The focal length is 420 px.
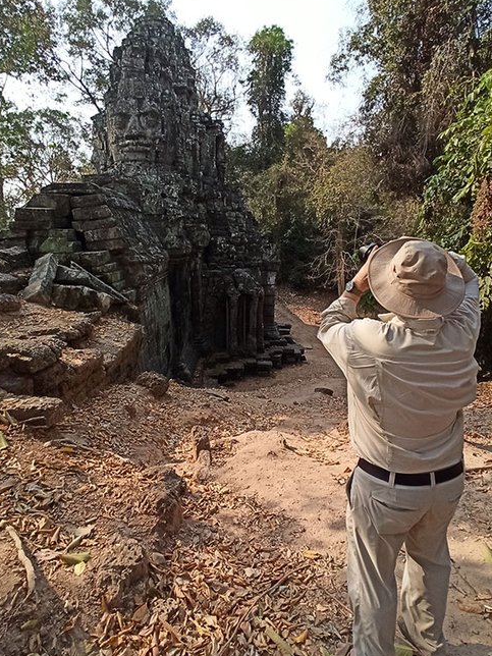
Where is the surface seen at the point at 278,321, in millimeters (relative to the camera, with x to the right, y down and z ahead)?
(1242, -295, 16280)

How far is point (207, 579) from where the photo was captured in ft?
6.82

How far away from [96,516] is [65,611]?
541mm

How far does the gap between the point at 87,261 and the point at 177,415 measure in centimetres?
298

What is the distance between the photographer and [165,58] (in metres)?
12.1

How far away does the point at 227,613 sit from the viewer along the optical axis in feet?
6.22

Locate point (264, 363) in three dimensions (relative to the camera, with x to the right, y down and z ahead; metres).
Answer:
(0.45, 0.86, 10.69)

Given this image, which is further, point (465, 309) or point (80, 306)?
point (80, 306)

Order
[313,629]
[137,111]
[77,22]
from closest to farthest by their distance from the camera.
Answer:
[313,629]
[137,111]
[77,22]

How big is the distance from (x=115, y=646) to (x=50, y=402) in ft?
6.04

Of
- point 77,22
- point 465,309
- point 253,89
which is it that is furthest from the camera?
point 253,89

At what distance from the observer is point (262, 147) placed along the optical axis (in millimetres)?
24180

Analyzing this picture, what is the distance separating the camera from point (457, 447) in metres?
1.49

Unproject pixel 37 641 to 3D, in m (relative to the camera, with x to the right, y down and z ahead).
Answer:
(-0.75, 1.12, 1.54)

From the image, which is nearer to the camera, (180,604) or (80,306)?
(180,604)

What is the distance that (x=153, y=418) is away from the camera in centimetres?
416

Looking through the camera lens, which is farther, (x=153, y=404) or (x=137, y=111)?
(x=137, y=111)

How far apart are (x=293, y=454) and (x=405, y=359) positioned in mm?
2439

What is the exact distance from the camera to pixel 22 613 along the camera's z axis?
159 centimetres

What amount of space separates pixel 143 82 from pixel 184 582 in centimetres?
1284

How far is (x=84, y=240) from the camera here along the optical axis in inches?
246

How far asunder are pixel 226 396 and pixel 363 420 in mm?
4662

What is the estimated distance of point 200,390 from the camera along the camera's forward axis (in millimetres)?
5880
